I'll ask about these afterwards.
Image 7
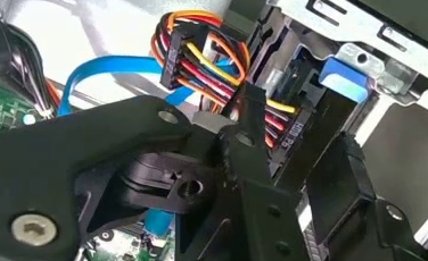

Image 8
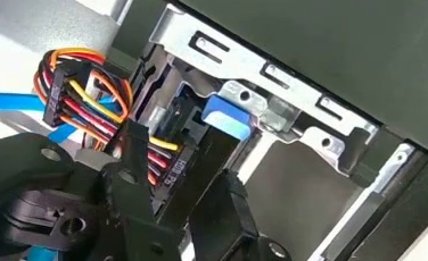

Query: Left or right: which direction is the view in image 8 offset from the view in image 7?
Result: Right
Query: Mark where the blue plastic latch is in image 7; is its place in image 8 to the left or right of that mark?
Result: Left
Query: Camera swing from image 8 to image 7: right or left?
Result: Left
